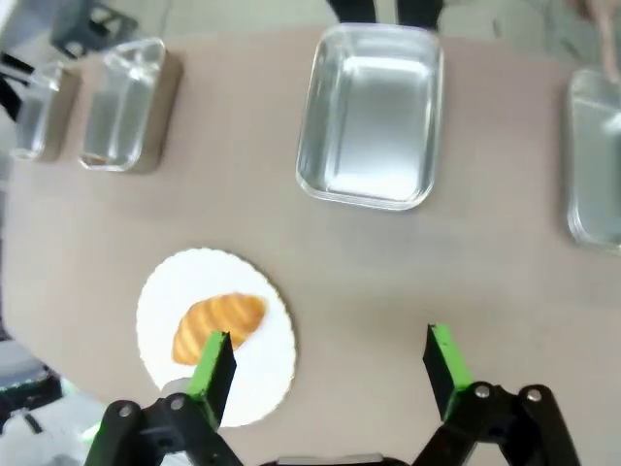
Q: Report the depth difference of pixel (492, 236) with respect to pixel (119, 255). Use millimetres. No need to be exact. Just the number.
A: -129
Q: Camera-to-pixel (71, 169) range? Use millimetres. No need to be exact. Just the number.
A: 494
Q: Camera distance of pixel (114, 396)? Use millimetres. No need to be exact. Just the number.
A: 460
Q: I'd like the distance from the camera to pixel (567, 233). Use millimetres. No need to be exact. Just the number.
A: 298
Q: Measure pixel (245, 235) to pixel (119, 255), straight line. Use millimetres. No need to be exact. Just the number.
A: 209
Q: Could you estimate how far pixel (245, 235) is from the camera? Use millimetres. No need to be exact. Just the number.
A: 396
